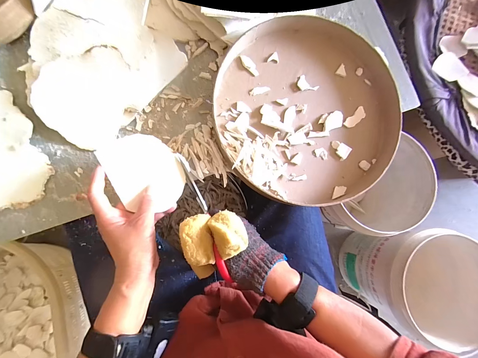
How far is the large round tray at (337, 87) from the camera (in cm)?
37.9
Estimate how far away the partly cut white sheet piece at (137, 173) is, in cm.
32.1
